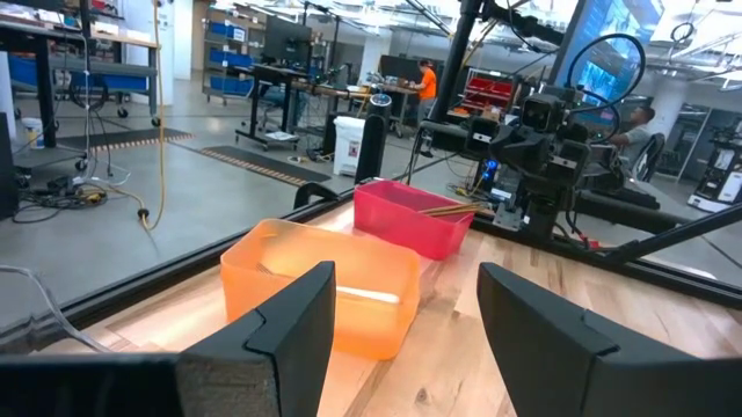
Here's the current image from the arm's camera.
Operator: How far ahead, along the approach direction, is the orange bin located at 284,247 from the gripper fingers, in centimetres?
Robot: 30.7
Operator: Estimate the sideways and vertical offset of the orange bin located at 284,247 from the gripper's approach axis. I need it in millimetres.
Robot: 117 left and 136 down
